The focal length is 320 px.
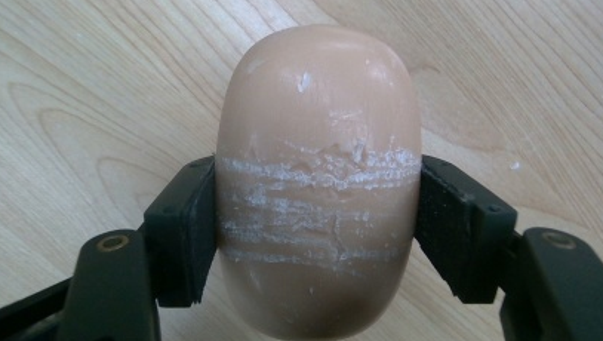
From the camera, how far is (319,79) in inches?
2.75

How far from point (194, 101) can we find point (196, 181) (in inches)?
2.78

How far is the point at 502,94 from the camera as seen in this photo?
147 millimetres

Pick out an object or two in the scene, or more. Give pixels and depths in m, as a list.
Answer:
- peach-coloured oval soap bar (317, 125): 0.069 m

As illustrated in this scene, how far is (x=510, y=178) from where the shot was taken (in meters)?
0.15

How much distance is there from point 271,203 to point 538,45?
0.15m

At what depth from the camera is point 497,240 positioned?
69 millimetres

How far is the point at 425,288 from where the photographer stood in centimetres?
15.3

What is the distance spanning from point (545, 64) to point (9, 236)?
24.7 cm

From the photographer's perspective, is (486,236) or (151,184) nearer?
(486,236)

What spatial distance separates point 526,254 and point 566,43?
0.14 m

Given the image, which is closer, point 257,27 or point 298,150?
point 298,150

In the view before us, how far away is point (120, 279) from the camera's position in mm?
55

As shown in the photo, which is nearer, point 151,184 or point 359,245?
point 359,245

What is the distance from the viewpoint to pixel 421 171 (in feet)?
0.28

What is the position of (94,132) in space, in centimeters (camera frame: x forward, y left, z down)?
(13.2, 8.6, -1.6)

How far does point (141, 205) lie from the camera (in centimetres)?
13.6

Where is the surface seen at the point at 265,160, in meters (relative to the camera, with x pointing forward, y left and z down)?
(0.070, 0.008, -0.002)
